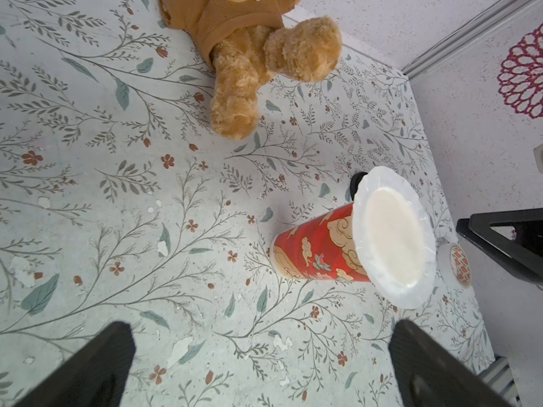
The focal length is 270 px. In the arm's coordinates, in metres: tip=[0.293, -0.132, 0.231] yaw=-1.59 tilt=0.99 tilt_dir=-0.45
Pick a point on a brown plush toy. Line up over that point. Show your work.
Brown plush toy: pixel (231, 9)
Spot straight below the gripper: (144, 312)
Gap right in the picture: about 0.037 m
Gap up in the picture: about 0.337 m
Picture right, in the arm's axes = (cos(yaw), sin(yaw)) = (cos(-1.59), sin(-1.59)) = (-0.019, -1.000)
Picture up, in the arm's axes = (-sin(yaw), cos(yaw)) = (1.000, -0.019)
Move = gap right * picture right + gap up * picture up = 0.037 * (-0.019, -1.000) + 0.337 * (1.000, -0.019) = (0.336, -0.043) m
Target = tip + move = (0.293, -0.132) + (0.336, -0.043) = (0.629, -0.175) m
Length of the move = sqrt(0.336^2 + (-0.043)^2) = 0.339 m
Lined up already (within 0.02 m)? 0.339 >= 0.02, so no
